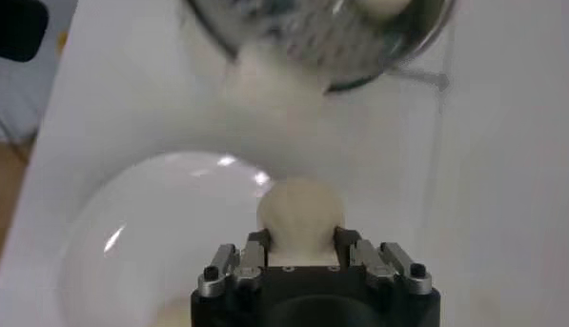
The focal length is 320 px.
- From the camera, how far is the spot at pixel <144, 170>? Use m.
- 0.397 m.
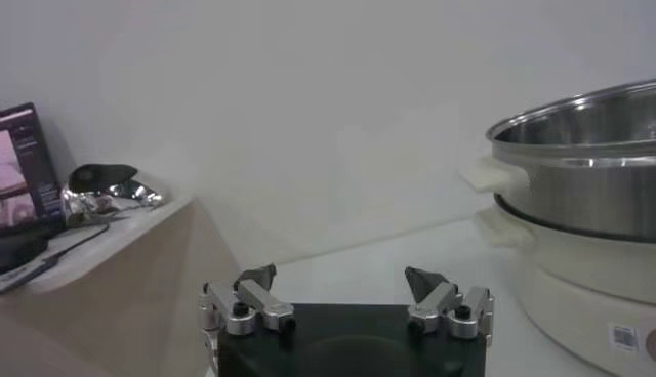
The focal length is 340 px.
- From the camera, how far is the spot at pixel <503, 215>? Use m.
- 0.352 m.
